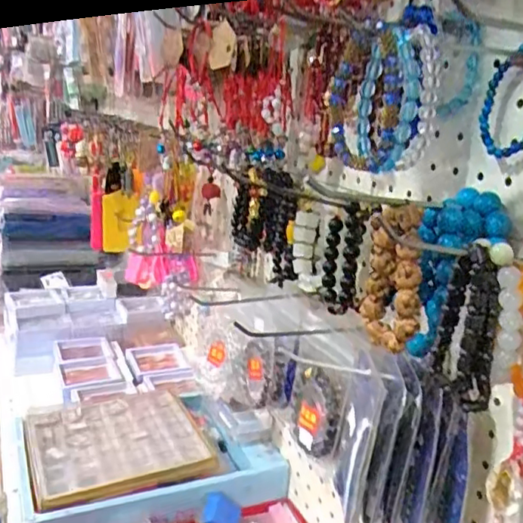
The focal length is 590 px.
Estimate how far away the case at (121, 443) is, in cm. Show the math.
Opposite edges: (30, 480), (211, 445)
Physical size ≈ 22.0 cm
Size in the image = sqrt((211 - 30)^2 + (480 - 445)^2) = 184 px
Distance = focal length * physical size / size in the image = 590 * 22.0 / 184 = 70.5 cm
